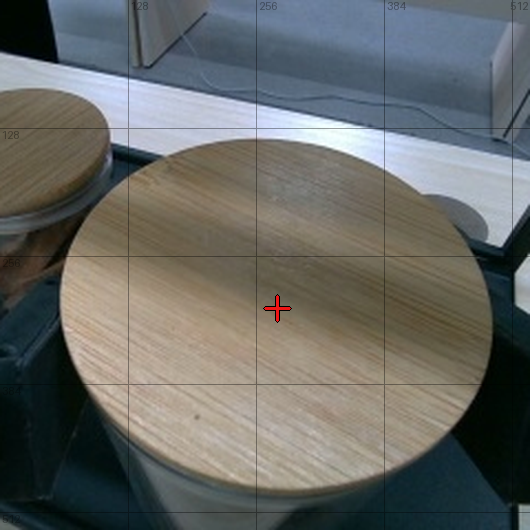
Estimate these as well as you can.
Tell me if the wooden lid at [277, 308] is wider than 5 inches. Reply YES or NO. NO
